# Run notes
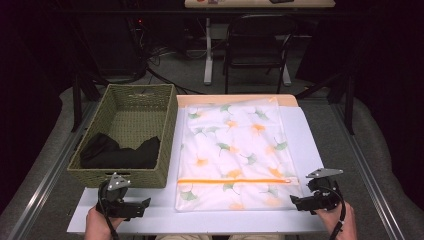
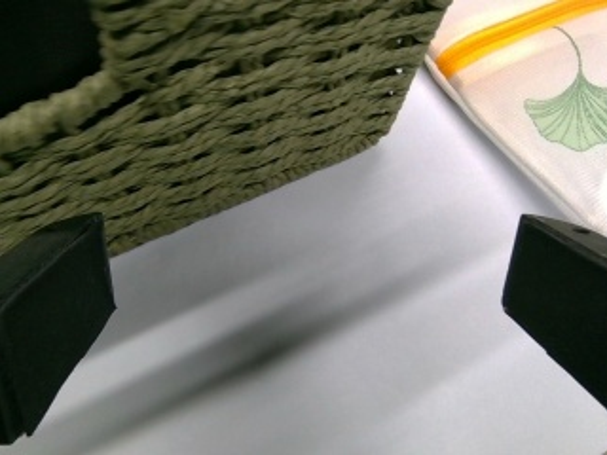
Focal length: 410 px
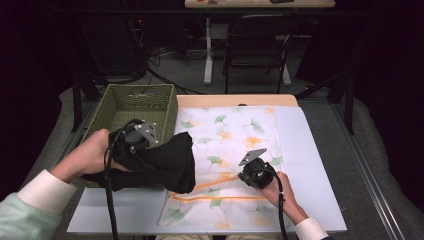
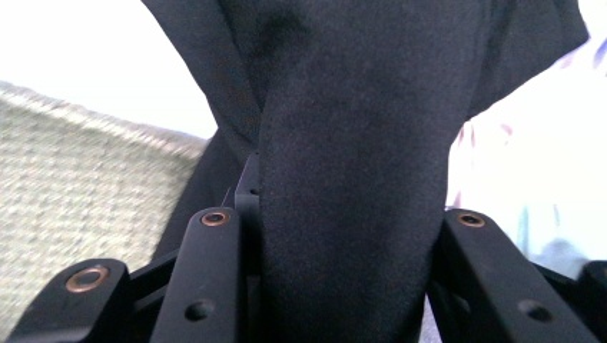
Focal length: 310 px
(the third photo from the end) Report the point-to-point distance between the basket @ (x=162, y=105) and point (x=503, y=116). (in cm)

About 15.1 cm.

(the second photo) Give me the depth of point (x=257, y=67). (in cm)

About 10.3 cm.

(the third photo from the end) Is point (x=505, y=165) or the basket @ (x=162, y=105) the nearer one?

The basket @ (x=162, y=105).

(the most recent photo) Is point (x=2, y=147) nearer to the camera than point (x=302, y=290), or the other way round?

Point (x=302, y=290).

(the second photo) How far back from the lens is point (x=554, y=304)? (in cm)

About 8.1 cm.

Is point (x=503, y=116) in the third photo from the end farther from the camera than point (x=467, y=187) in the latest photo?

No.

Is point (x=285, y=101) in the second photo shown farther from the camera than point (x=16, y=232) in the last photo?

No.

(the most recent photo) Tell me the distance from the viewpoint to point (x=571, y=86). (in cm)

About 31.9 cm.

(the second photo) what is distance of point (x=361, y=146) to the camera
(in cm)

About 16.7 cm.

